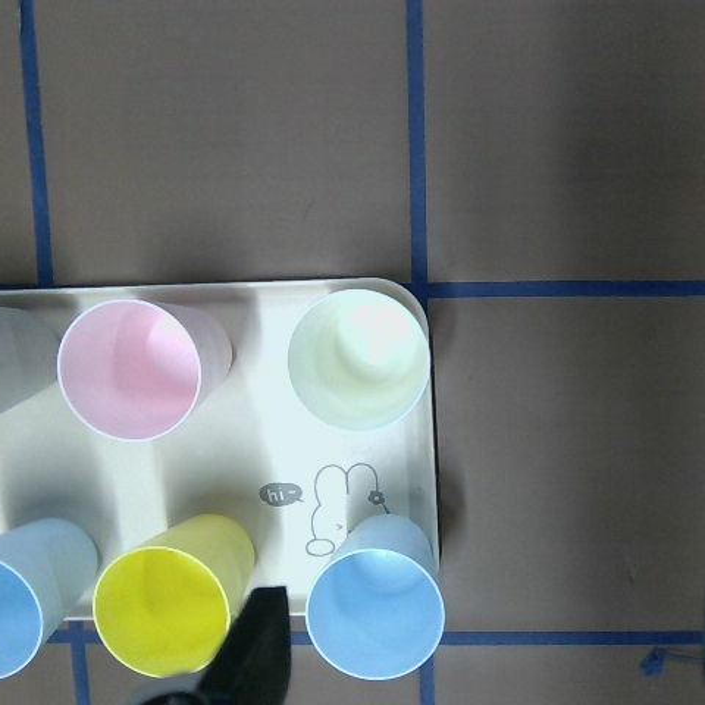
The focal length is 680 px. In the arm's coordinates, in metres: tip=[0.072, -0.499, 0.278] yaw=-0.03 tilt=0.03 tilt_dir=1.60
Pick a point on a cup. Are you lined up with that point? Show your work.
Cup: at (376, 616)
Going straight down, the gripper lands at: (473, 405)
Error right in the image ≈ -0.064 m
Error up in the image ≈ -0.128 m
Image right, in the arm's axes = (cos(yaw), sin(yaw)) = (cos(-0.03), sin(-0.03)) = (1.000, -0.030)
Image up, in the arm's axes = (-sin(yaw), cos(yaw)) = (0.030, 1.000)
Move = error right × image right + error up × image up = -0.064 × (1.000, -0.030) + (-0.128) × (0.030, 1.000) = (-0.068, -0.126) m
Target = tip + move = (0.072, -0.499) + (-0.068, -0.126) = (0.004, -0.625) m
Length of the move = √((-0.068)² + (-0.126)²) = 0.143 m
Lined up (within 0.02 m)? 0.143 ≥ 0.02, so no
